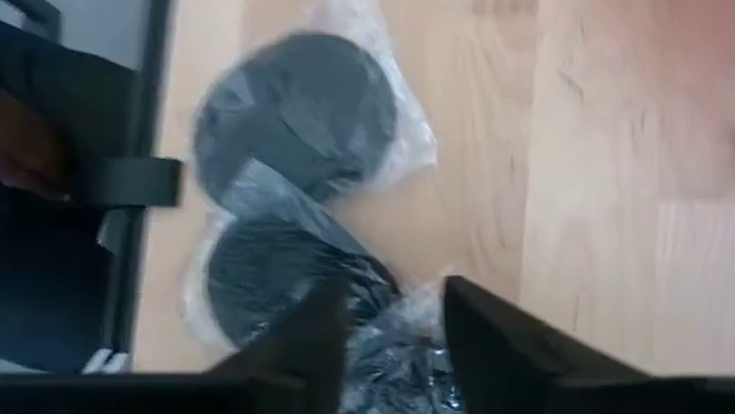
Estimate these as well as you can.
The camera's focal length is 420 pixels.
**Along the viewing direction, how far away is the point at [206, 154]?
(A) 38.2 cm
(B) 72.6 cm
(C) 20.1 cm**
C

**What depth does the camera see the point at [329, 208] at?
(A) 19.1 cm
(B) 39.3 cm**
A

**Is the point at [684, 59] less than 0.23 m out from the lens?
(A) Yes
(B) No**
A

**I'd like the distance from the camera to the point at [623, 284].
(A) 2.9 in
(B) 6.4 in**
B

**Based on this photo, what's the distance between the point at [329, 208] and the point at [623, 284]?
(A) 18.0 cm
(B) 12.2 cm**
B

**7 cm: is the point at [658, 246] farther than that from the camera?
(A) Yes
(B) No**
A

